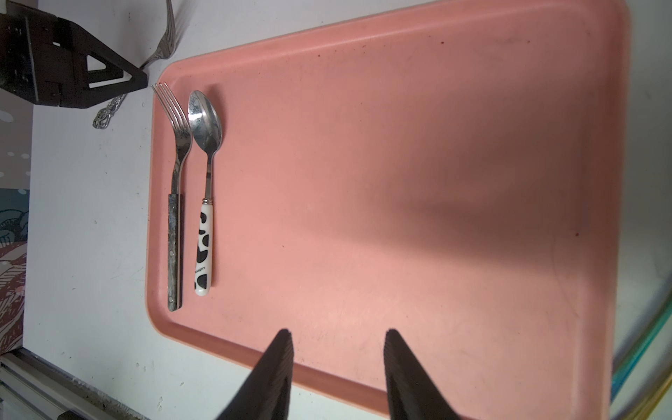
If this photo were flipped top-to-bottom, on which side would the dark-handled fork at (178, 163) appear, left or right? Left
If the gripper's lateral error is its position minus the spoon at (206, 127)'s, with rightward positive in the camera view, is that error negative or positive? Positive
